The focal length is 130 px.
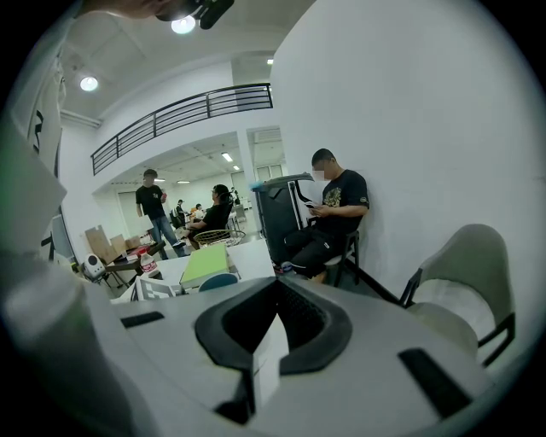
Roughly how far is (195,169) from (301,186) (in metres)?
4.564

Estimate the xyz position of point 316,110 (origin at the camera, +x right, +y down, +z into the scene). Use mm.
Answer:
(443, -1178, 1180)

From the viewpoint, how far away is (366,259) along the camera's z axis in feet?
3.323

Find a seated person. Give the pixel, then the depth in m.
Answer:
[332,213], 0.881 m

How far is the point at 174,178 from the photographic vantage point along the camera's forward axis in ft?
13.591

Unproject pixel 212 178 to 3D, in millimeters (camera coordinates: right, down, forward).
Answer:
(-2639, -1497, 4847)

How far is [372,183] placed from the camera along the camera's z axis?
812 millimetres

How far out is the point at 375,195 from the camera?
31.75 inches

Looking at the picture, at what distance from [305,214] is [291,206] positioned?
18.8 centimetres

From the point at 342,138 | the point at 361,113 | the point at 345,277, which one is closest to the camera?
the point at 361,113

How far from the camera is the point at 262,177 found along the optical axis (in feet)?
17.044

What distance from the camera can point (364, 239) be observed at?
1.006 meters

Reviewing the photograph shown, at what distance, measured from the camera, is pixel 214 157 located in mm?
3840

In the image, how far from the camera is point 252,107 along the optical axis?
99.77 inches

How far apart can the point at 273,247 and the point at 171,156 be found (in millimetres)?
3655

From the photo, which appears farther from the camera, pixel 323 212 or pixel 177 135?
pixel 177 135

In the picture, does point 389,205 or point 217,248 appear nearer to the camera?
point 217,248

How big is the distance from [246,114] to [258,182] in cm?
216.6
